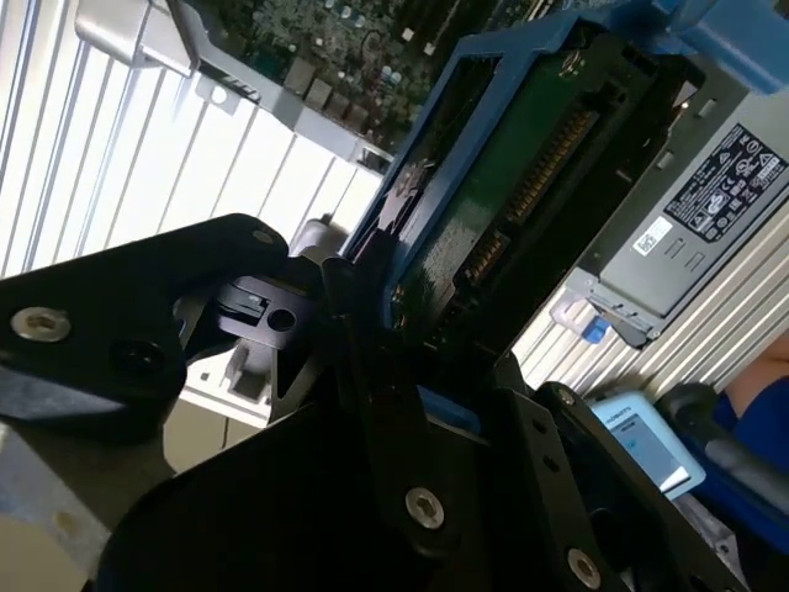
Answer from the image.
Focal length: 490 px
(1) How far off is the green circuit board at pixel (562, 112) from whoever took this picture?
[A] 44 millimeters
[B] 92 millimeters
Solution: [B] 92 millimeters
